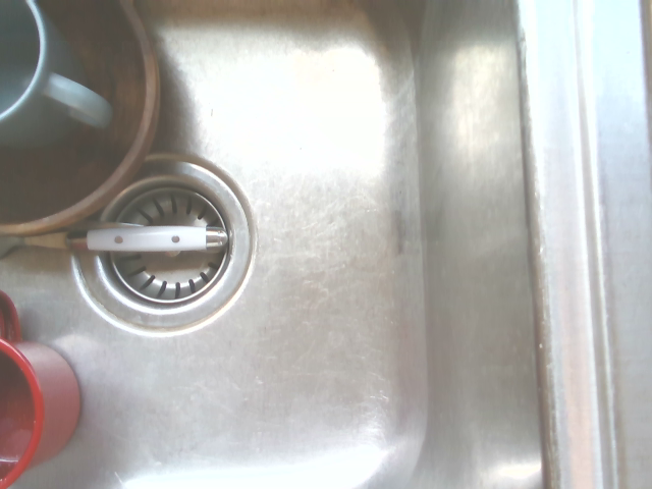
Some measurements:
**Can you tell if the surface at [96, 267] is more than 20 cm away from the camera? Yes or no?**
yes

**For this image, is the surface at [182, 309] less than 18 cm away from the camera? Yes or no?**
no

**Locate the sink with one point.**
[336, 256]

